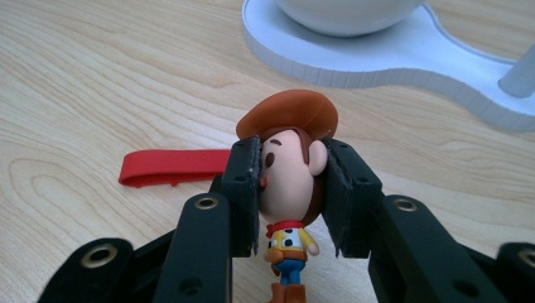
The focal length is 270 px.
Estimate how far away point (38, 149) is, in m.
0.171
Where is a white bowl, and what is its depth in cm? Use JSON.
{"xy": [341, 18], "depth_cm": 18.0}
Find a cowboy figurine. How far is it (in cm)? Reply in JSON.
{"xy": [292, 119], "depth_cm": 10.1}
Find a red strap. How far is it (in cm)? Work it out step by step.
Pixel: (153, 167)
Edges: (174, 150), (174, 184)
Span in the image = 184 - 150 = 34 px
Actual span ≈ 1.9 cm
Distance = focal length · actual span / span in the image = 270 · 1.9 / 34 = 15.1 cm
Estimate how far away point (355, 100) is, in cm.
19.5
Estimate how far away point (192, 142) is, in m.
0.174
